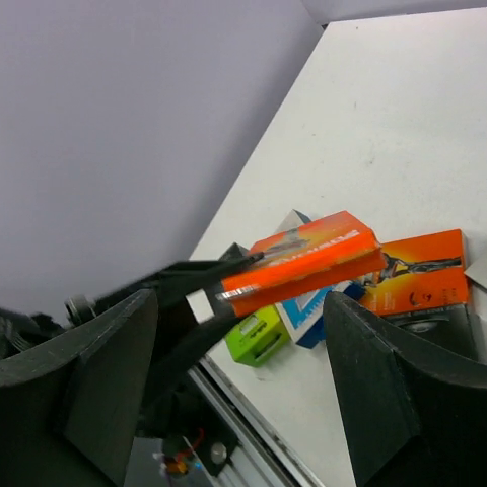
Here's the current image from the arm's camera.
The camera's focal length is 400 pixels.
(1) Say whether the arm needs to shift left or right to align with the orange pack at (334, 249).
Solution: right
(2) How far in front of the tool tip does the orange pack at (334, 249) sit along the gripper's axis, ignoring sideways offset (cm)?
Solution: 6.9
